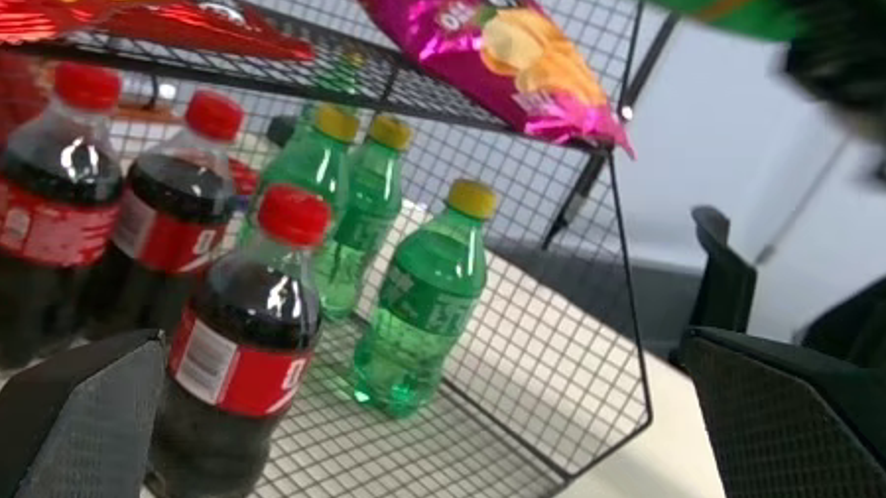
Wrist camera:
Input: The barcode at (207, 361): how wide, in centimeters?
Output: 2.2 centimetres
